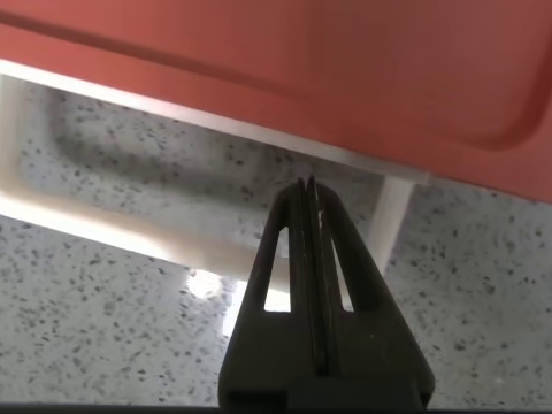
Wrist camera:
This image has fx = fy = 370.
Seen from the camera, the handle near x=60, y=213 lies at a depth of 131 millimeters.
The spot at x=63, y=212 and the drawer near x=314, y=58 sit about 101 millimeters from each other.
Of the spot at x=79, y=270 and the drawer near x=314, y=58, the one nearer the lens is the drawer near x=314, y=58.
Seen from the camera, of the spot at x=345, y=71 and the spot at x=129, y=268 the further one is the spot at x=129, y=268.
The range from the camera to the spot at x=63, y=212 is 131 millimeters.
